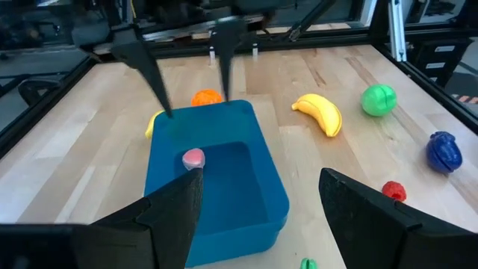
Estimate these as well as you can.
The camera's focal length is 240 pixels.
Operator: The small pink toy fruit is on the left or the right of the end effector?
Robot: left
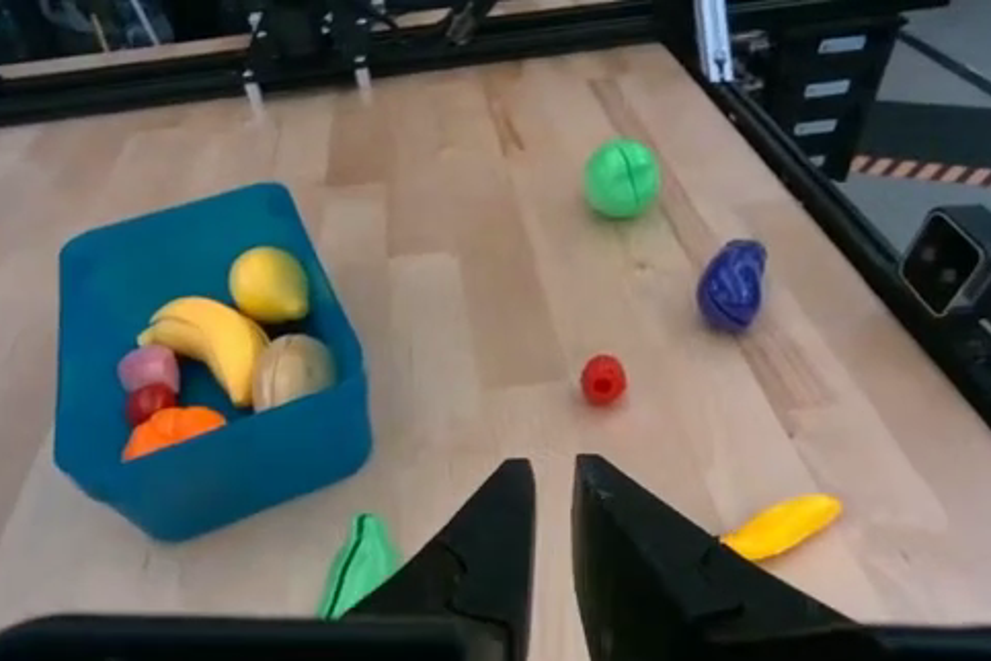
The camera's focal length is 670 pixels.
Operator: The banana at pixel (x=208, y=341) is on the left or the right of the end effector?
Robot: left
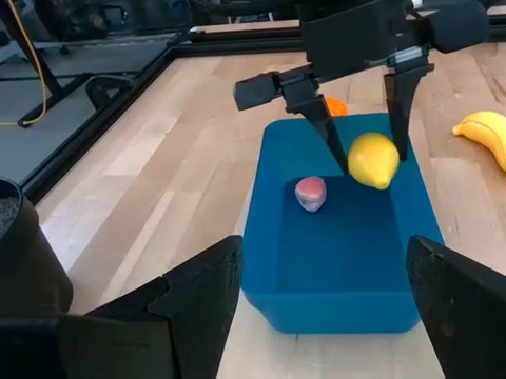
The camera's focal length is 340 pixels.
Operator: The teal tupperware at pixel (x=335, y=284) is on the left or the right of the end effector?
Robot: right
